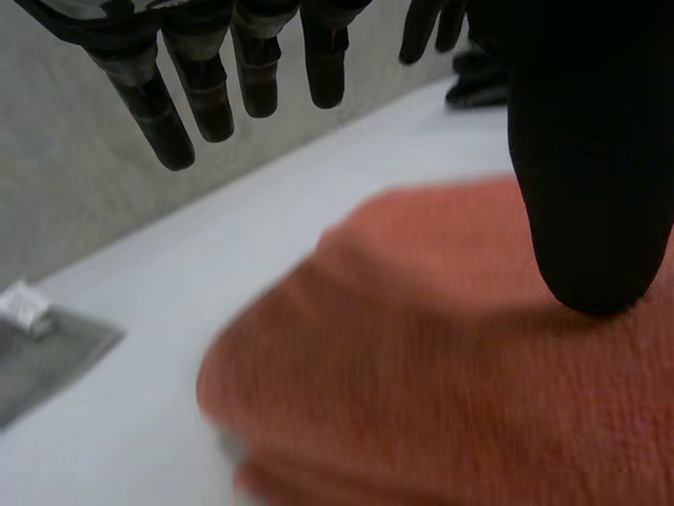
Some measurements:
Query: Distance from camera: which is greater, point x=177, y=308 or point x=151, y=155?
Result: point x=151, y=155
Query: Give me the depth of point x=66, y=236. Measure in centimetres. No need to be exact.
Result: 59 cm
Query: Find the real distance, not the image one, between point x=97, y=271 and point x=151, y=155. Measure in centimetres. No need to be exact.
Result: 21 cm
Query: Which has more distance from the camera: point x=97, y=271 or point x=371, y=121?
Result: point x=371, y=121
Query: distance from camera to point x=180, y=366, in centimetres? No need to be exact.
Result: 26 cm
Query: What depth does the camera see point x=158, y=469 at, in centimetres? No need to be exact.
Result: 19 cm
